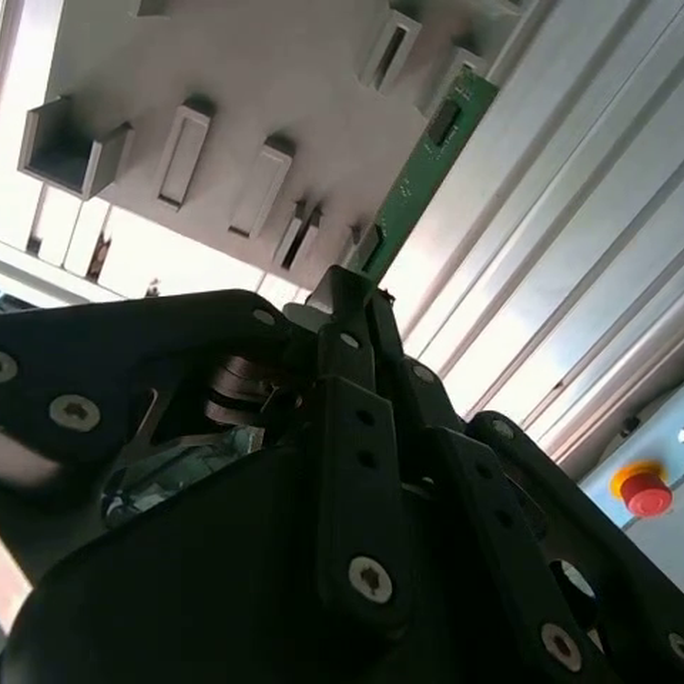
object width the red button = 3 centimetres.
